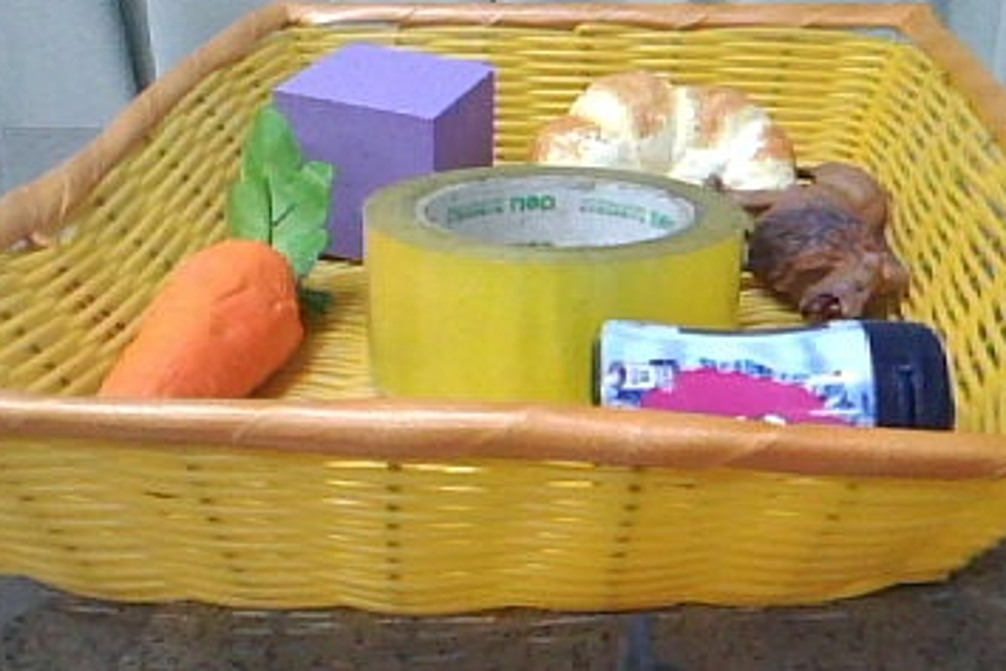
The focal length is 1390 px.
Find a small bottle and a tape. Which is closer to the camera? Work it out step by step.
Small bottle: pixel (780, 375), depth ≈ 30.5 cm
Tape: pixel (554, 281), depth ≈ 35.6 cm
Compare the depths: 30.5 < 35.6
Closer to the camera: small bottle
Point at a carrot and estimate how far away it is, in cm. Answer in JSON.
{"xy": [211, 321], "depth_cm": 37.9}
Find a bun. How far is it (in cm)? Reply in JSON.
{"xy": [664, 128], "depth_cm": 50.0}
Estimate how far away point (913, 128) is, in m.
0.519
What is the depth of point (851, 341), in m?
0.309
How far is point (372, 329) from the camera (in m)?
0.400
